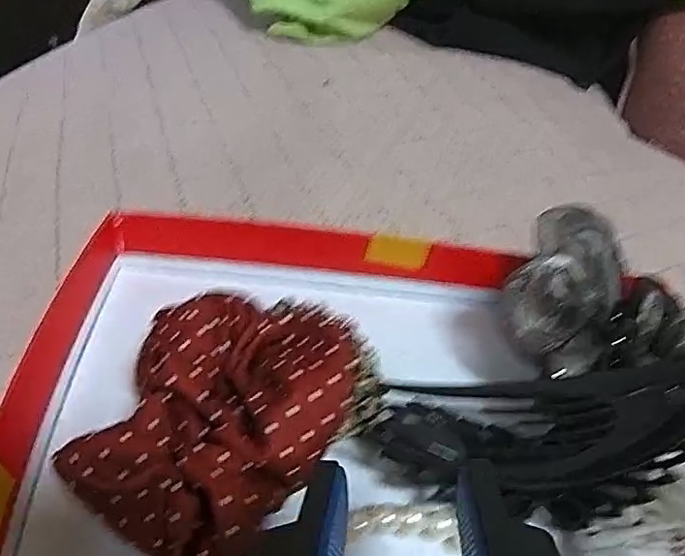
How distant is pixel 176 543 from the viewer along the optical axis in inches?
5.41

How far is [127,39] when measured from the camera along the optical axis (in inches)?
20.08

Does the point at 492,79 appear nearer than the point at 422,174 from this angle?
No

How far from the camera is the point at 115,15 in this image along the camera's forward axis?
621 mm

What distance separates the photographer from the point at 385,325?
0.243m

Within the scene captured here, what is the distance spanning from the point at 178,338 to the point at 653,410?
148 millimetres

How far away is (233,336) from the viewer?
184 mm

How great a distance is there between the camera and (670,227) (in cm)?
38.0

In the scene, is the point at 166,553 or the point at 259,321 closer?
the point at 166,553

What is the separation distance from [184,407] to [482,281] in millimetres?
151

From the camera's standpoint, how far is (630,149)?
0.490 metres

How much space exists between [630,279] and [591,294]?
29 millimetres

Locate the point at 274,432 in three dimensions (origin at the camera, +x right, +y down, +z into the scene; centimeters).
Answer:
(-1.9, 4.1, 15.6)

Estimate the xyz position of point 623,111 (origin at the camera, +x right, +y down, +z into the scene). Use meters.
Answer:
(0.300, -0.187, 0.579)

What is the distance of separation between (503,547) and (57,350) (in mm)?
172

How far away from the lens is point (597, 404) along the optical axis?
6.54 inches

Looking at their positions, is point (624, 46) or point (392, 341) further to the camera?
point (624, 46)

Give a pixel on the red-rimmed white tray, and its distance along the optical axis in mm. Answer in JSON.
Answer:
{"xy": [42, 395], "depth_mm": 183}
